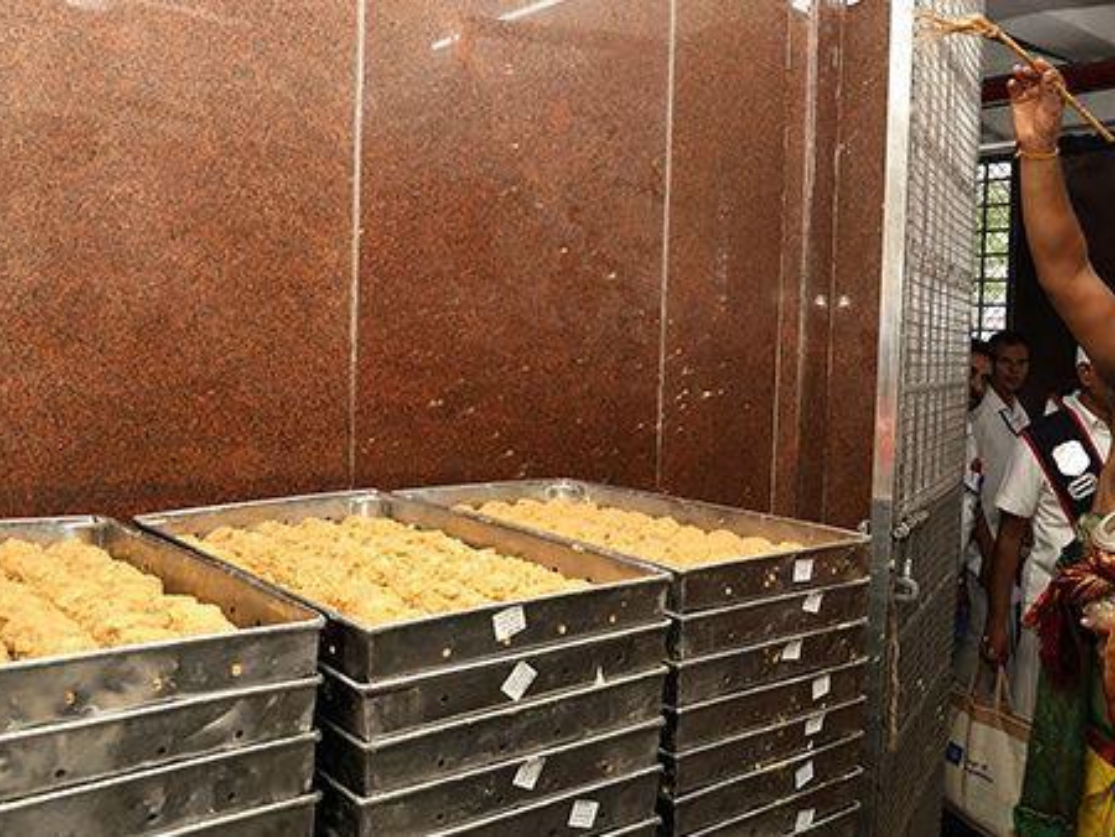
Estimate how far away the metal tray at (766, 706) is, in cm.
216.4
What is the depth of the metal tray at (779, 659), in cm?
215.6
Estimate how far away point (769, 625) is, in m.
2.15
